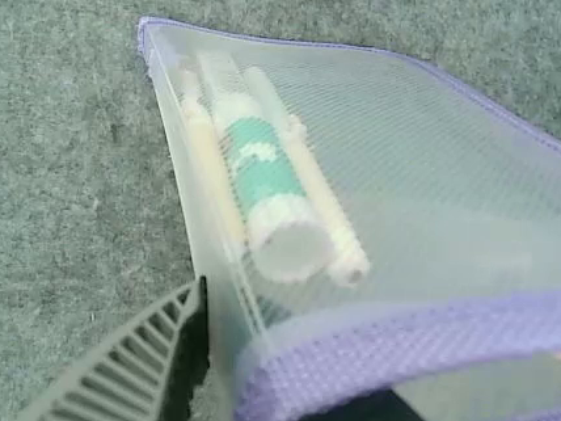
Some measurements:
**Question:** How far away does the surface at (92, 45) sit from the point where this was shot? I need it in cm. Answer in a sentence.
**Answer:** The camera is separated from the surface at (92, 45) by 25.5 centimetres.

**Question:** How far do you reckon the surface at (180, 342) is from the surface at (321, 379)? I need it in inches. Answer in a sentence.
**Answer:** A string stretched from the surface at (180, 342) to the surface at (321, 379) would measure 1.3 inches.

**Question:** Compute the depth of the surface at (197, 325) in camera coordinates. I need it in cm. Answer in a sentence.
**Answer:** From the viewpoint of this photo, the surface at (197, 325) is 12.5 centimetres away.

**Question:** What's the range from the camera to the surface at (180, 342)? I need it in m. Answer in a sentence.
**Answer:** Along the camera's viewing axis, the surface at (180, 342) is 0.113 metres out.

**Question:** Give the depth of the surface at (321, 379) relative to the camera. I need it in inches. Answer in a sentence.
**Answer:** The z-distance from the camera to the surface at (321, 379) is 3.6 inches.

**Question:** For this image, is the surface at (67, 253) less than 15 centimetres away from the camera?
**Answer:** No.

